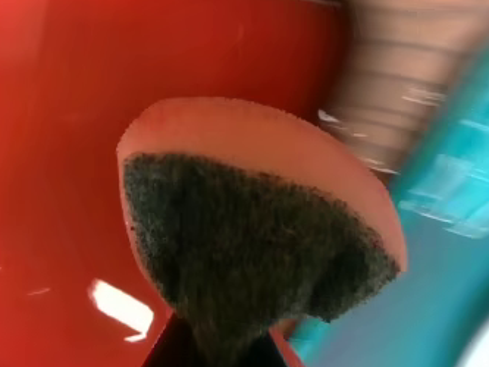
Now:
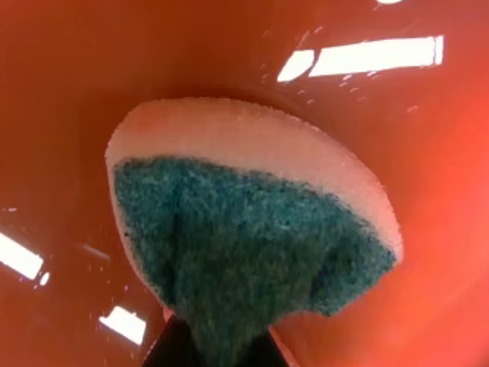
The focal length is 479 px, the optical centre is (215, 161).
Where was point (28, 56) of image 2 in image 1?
[2, 39]
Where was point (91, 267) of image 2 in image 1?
[48, 142]
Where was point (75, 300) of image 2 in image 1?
[44, 163]
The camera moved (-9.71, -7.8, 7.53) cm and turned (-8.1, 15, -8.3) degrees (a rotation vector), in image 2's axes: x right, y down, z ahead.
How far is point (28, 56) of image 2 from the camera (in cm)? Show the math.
Same point in image 1: (2, 39)
Lens distortion: small
Without the rotation = (2, 39) rotated by (8.1, -15, 8.3) degrees = (-160, -113)
Parallax in x = -160 - 28 = -188 px
Pixels from centre = -160 - 215 = -375 px
Depth = (focal length * move right - pixels from centre * move ahead) / parallax = (479 * (-9.71) - (-375) * 7.53) / (-188) = (-4651.09 - (-2823.75)) / (-188) = -1827.34 / (-188) = 9.7 cm
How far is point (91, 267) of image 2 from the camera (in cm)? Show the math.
Same point in image 1: (48, 142)
Lens distortion: small
Without the rotation = (48, 142) rotated by (8.1, -15, 8.3) degrees = (-105, 27)
Parallax in y = 27 - 267 = -240 px
Pixels from centre = 27 - 161 = -134 px
Depth = (focal length * move down - pixels from centre * move ahead) / parallax = (479 * (-7.8) - (-134) * 7.53) / (-240) = (-3736.2 - (-1009.02)) / (-240) = -2727.18 / (-240) = 11.4 cm
